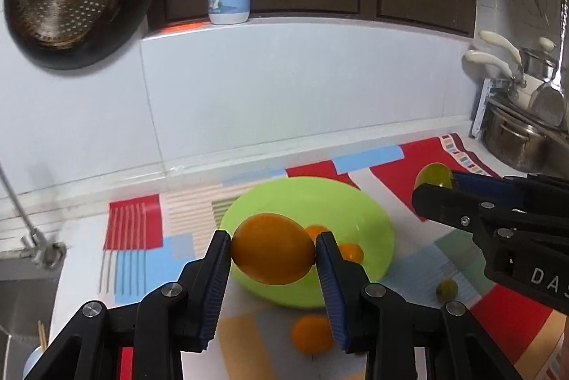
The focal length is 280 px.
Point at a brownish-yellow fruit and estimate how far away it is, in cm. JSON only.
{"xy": [272, 249], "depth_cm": 10.8}
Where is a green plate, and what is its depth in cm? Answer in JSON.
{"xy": [334, 205], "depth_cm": 38.2}
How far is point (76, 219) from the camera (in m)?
0.37
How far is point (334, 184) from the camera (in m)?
0.41
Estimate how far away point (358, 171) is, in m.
0.46
